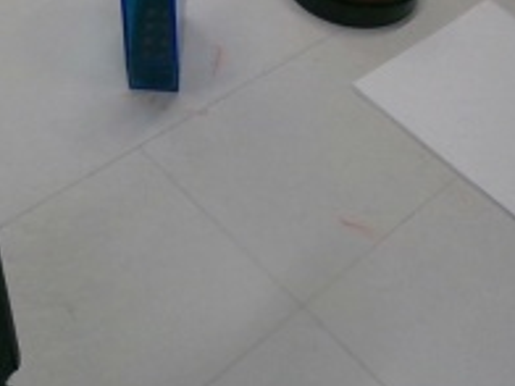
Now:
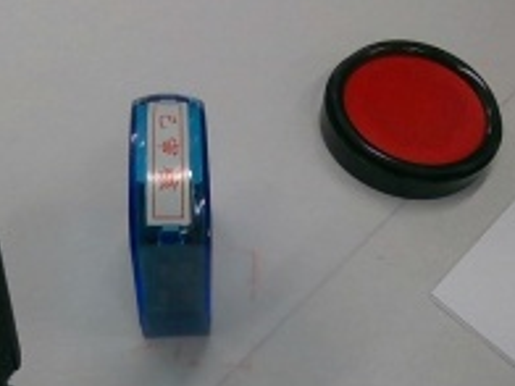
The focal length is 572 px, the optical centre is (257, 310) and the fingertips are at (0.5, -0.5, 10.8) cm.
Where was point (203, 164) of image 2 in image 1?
out of view
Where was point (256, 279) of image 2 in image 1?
[218, 63]
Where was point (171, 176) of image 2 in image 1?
out of view
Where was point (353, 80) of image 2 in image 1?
out of view
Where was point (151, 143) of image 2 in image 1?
out of view
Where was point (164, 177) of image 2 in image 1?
out of view
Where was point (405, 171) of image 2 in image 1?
[347, 1]
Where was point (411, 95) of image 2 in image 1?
out of view
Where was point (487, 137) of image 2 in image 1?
out of view
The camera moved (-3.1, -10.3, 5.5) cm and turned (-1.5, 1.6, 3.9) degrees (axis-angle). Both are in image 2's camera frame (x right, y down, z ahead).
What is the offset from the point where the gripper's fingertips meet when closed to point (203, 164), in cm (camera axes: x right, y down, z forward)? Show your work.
In image 1: out of view, so can't triangulate
Depth by eye ≈ 13.9 cm
Right of the camera = (x − centre x) × depth / focal length = (203 − 257) × 13.9 / 572 = -1.3 cm
Down from the camera = (y − centre y) × depth / focal length = (164 − 310) × 13.9 / 572 = -3.5 cm
Offset = (right, down, depth) − fingertips = (-1.3, -3.5, 13.9) − (0.5, -0.5, 10.8) = (-1.8, -3.0, 3.1) cm
Would the fingertips close on that exact spot? no
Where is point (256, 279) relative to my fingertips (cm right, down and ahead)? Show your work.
In image 1: (218, 63)
Lens distortion: small
With the camera's turn undone = (218, 63) rotated by (1.5, -1.6, -3.9) degrees = (184, 48)
Parallax in y = 48 − 279 = -231 px
Pixels from centre = 48 − 310 = -262 px
Depth = (focal length × move down − pixels from centre × move ahead) / parallax = (572 × (-10.3) − (-262) × 5.5) / (-231) = (-5891.6 − (-1441)) / (-231) = -4450.6 / (-231) = 19.3 cm
Right of the camera = (x − centre x) × depth / focal length = (256 − 257) × 19.3 / 572 = 0.0 cm
Down from the camera = (y − centre y) × depth / focal length = (279 − 310) × 19.3 / 572 = -1.0 cm
Offset = (right, down, depth) − fingertips = (0.0, -1.0, 19.3) − (0.5, -0.5, 10.8) = (-0.5, -0.5, 8.5) cm
Would the fingertips close on that exact spot? no
